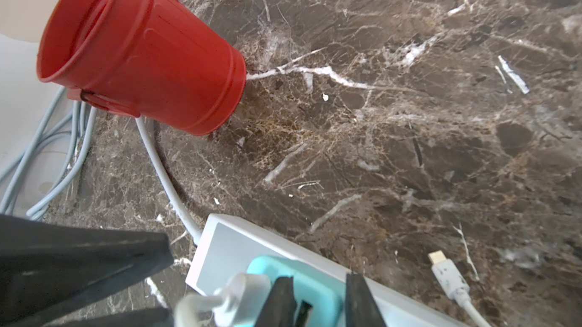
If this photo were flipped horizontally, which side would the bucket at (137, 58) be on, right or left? right
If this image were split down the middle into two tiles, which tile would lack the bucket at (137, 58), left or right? right
